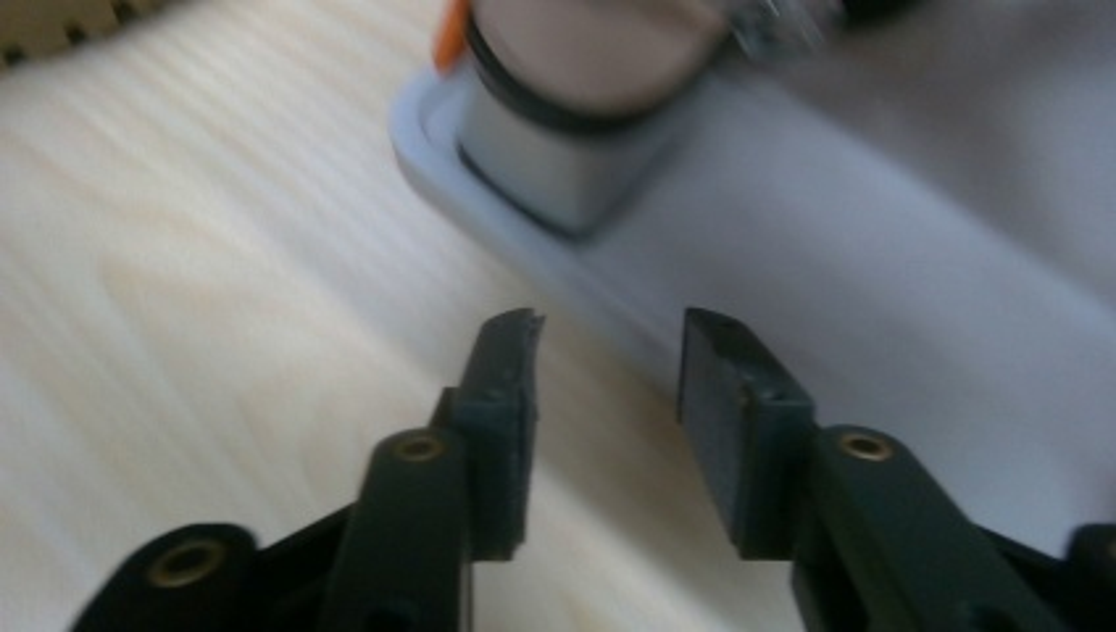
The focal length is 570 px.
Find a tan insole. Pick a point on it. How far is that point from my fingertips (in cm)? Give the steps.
Where the fingertips would meet: pixel (601, 350), depth: about 11.2 cm
Tan insole: pixel (606, 56), depth: about 12.4 cm
Ahead = object depth - fingertip depth = 12.4 - 11.2 = 1.2 cm
Right of the fingertips: about 0.2 cm
Down from the fingertips: about -6.3 cm
Total distance = sqrt(ahead^2 + right^2 + down^2) = sqrt(1.2^2 + 0.2^2 + (-6.3)^2) = 6.4 cm
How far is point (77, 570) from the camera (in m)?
0.135
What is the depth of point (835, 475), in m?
0.065
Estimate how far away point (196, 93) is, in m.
0.182
